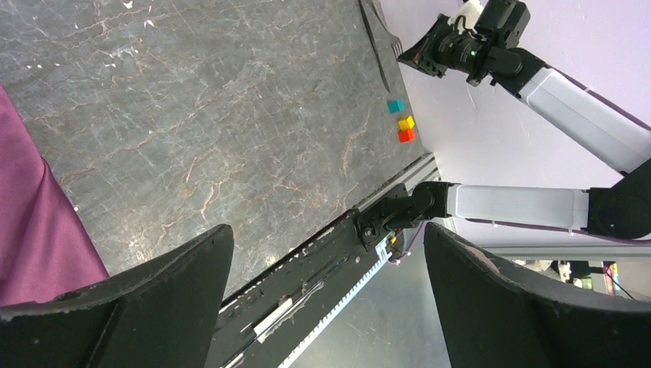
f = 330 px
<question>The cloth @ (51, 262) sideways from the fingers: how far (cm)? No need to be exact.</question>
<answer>For the cloth @ (51, 262): 23 cm to the left.</answer>
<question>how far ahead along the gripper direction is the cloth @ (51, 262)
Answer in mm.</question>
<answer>Roughly 43 mm ahead of the tips.</answer>
